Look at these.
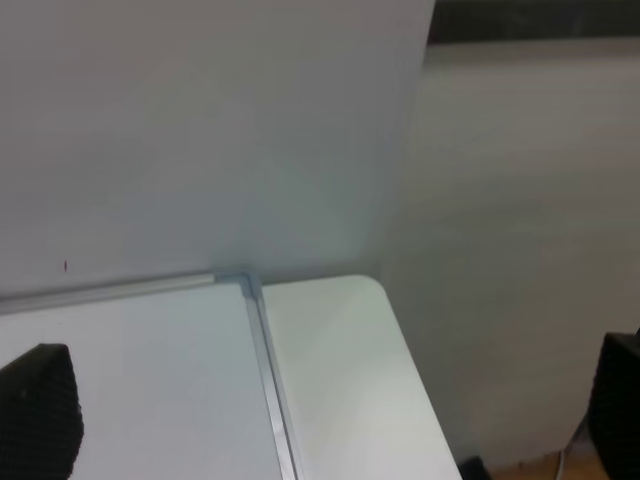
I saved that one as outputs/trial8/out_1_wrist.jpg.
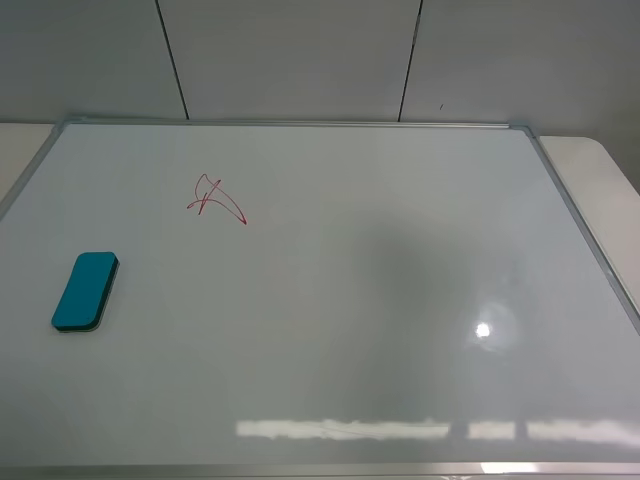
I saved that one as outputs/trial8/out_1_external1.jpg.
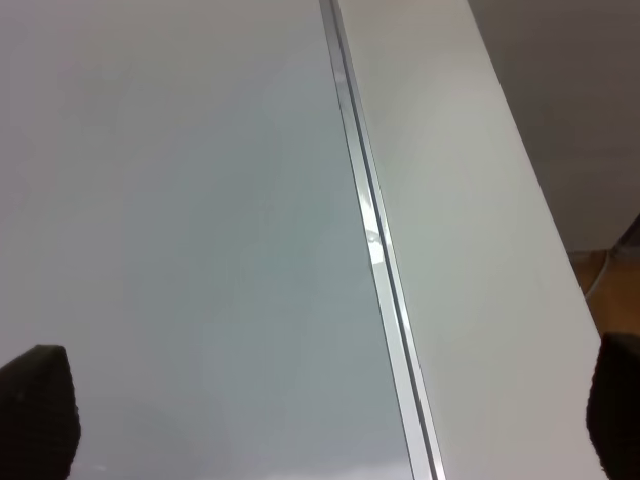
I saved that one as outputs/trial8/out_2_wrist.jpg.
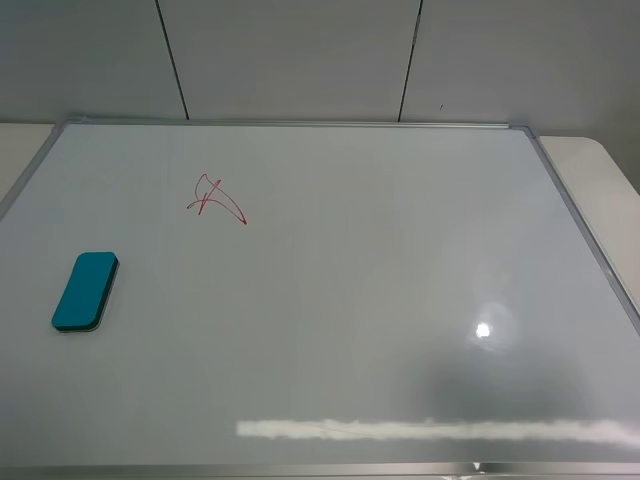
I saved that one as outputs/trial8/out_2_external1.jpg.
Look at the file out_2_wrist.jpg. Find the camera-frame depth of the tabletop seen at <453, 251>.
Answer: It's 44.5 centimetres away.
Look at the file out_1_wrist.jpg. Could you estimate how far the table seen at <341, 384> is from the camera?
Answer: I'd estimate 59.5 centimetres.
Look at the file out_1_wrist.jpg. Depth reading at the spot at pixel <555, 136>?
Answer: Maybe 67.9 centimetres.
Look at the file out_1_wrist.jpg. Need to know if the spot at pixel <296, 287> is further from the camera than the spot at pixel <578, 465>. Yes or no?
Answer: no
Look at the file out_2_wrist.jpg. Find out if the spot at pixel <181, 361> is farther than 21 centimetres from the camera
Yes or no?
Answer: yes
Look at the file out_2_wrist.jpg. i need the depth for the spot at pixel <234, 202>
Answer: It's roughly 46.0 centimetres from the lens.
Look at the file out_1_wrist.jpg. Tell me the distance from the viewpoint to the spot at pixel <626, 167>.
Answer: Close to 73.9 centimetres.
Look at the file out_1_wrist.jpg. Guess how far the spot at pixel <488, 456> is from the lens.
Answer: Roughly 127.8 centimetres.
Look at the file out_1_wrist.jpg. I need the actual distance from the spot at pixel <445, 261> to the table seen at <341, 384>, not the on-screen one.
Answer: About 26.6 centimetres apart.
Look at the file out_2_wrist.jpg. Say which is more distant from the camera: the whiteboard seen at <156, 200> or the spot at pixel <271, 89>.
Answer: The spot at pixel <271, 89>, it's more distant.
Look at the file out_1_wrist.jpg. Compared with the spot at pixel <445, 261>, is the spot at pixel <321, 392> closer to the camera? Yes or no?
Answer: yes
